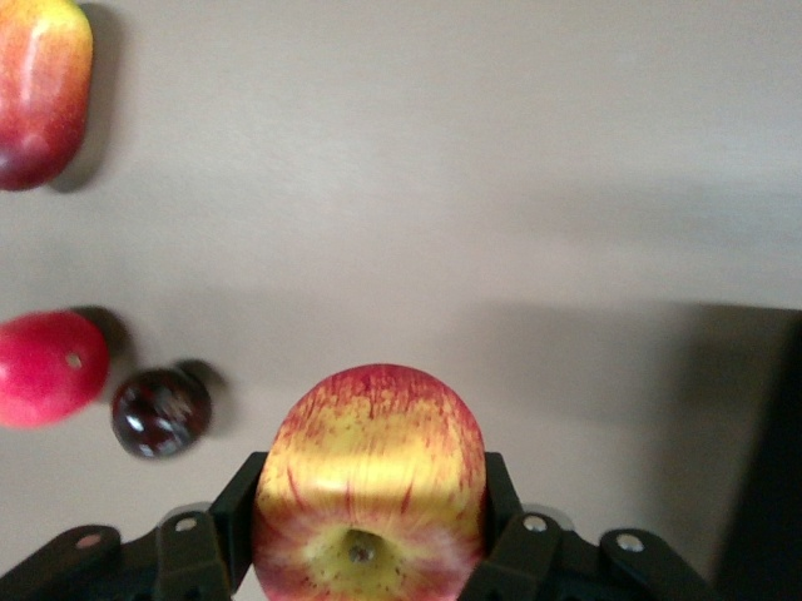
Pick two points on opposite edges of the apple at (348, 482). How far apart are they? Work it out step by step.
Actual size ≈ 5.9 cm
Endpoints: (258, 482), (485, 482)
Size in pixels = 485 - 258 = 227 px
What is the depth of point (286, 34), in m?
0.28
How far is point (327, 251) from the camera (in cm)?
30.5
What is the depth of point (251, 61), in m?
0.29
